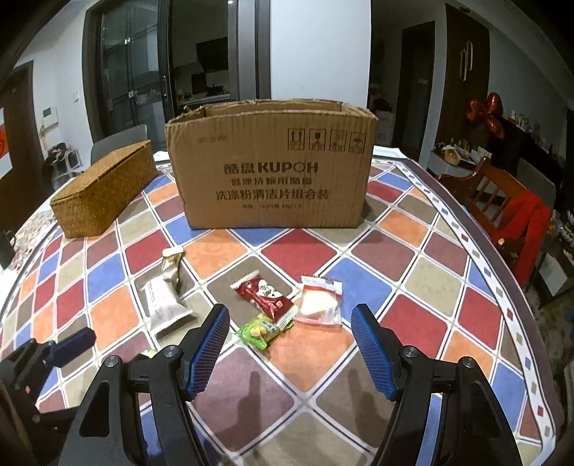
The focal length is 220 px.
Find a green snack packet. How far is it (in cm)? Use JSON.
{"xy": [258, 332], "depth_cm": 16.5}
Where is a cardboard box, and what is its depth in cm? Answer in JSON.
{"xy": [252, 162], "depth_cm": 22.3}
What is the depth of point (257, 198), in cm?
25.6
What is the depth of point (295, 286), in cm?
22.2
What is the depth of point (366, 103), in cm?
111.4
